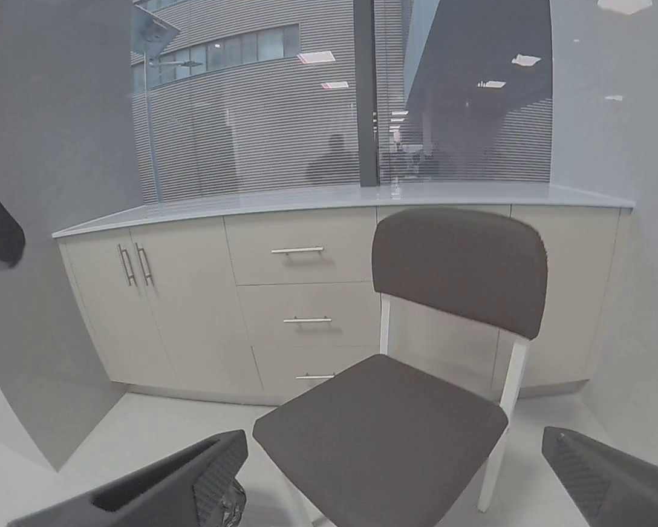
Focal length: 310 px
* **true distance the surface at column 352, row 128 to the surface at column 303, row 212 (centimeters):** 66.7
* **the surface at column 507, row 360 depth estimate (centimeters):** 91.3
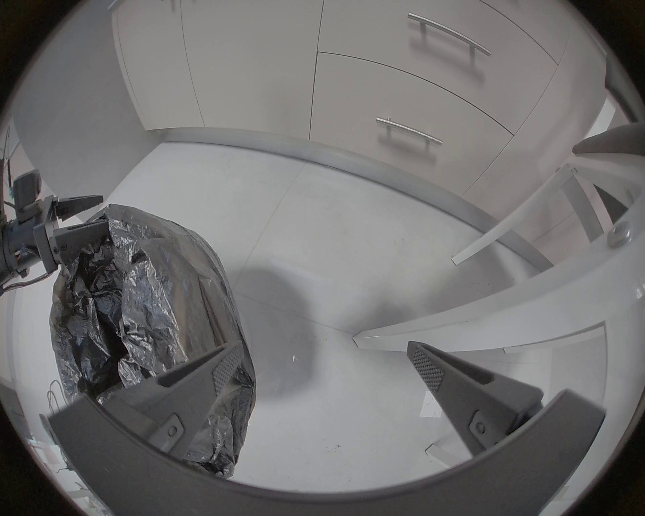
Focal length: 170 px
* **true distance the surface at column 352, row 188 to the surface at column 306, row 169 (centimeters):** 16.1
* **the surface at column 306, row 169 depth estimate (centimeters):** 52.3
